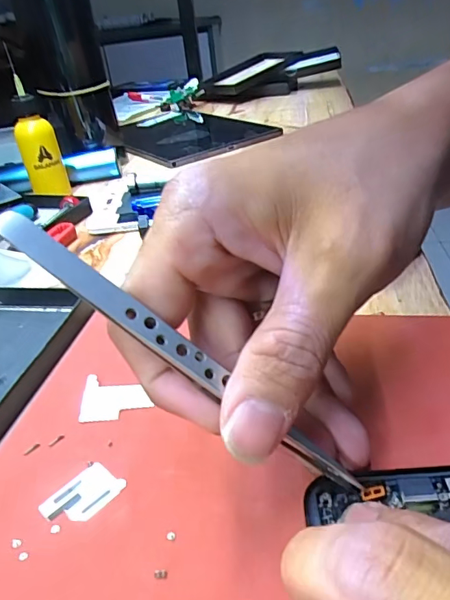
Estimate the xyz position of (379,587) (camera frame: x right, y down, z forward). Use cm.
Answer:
(2.5, 4.7, 7.4)

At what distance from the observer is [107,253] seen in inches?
13.37

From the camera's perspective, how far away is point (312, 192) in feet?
0.439

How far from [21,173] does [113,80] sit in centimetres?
139.7

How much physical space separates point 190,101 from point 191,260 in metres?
0.676

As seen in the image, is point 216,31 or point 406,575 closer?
point 406,575

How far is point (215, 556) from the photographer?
0.139 meters

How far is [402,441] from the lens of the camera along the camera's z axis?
0.166 m

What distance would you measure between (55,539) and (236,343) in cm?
8.6

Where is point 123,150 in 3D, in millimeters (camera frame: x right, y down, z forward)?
(-119, -176, 550)

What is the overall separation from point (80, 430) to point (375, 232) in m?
0.136

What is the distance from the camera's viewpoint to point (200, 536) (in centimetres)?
14.4

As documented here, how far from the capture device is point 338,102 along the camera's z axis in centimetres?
69.4

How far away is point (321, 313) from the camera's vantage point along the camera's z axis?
0.126 metres

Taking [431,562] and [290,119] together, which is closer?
[431,562]

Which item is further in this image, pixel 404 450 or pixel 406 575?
pixel 404 450

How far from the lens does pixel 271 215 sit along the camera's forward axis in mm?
133

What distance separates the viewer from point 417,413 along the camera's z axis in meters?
0.177

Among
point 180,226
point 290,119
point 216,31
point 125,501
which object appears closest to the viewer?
point 180,226

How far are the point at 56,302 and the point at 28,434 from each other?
0.352ft

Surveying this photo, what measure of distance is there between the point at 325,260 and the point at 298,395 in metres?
0.038

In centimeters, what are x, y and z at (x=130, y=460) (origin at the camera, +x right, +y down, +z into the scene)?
(-3.5, 6.0, 17.1)

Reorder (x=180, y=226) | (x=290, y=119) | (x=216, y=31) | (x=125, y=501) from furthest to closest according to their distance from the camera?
(x=216, y=31)
(x=290, y=119)
(x=125, y=501)
(x=180, y=226)
